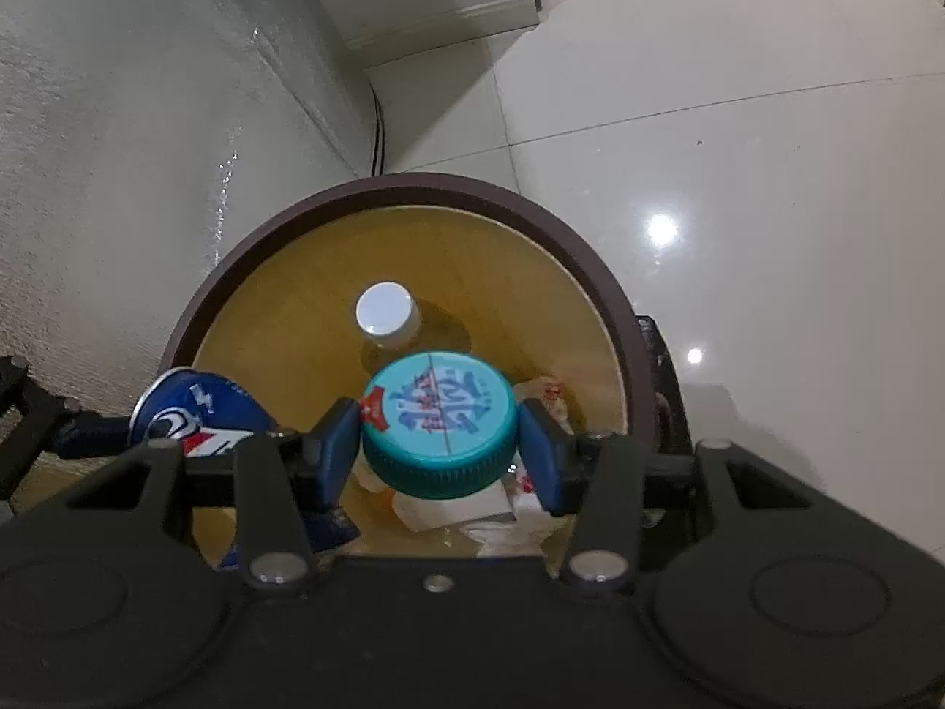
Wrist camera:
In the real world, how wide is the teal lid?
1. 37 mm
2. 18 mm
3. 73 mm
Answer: 1.
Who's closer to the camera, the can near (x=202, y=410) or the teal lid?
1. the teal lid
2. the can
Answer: 1.
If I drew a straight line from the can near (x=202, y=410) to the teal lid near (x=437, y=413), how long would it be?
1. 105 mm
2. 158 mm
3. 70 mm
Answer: 1.
